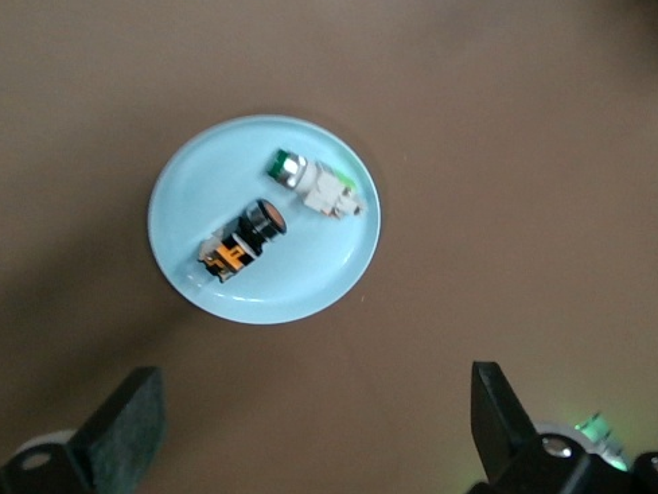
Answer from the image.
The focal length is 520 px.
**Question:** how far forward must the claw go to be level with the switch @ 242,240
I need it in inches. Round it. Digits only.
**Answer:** 9

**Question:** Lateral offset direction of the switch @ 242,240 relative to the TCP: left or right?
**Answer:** left

